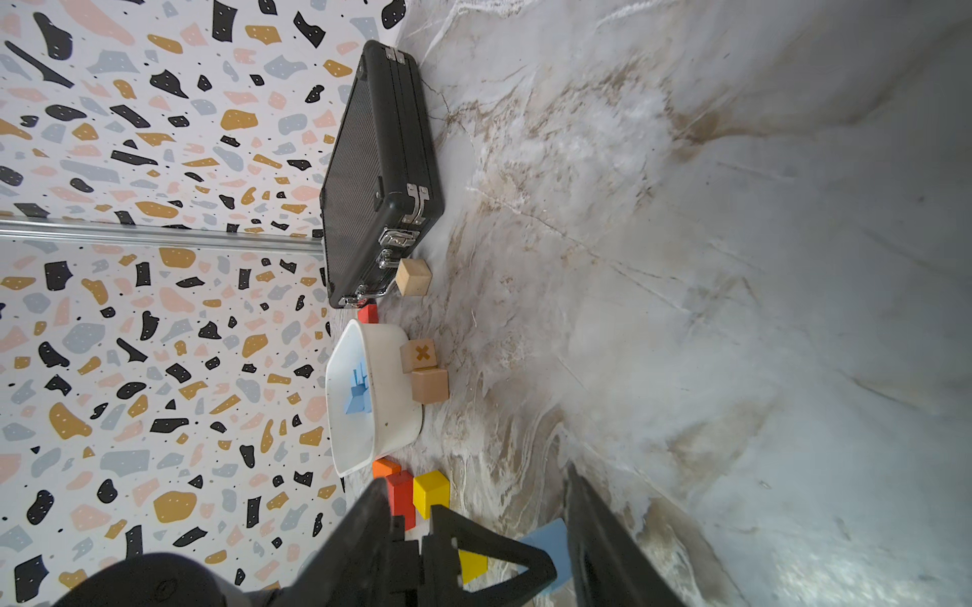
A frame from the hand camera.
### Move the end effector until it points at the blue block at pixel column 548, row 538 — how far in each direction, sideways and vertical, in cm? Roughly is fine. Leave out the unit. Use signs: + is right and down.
4, 14

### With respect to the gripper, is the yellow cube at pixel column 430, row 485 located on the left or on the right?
left

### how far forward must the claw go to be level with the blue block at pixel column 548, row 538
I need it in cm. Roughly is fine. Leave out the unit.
7

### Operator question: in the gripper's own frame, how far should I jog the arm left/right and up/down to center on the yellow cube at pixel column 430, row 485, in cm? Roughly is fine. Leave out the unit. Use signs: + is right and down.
-5, 24

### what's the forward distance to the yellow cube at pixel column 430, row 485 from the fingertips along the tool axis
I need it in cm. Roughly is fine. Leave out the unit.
18

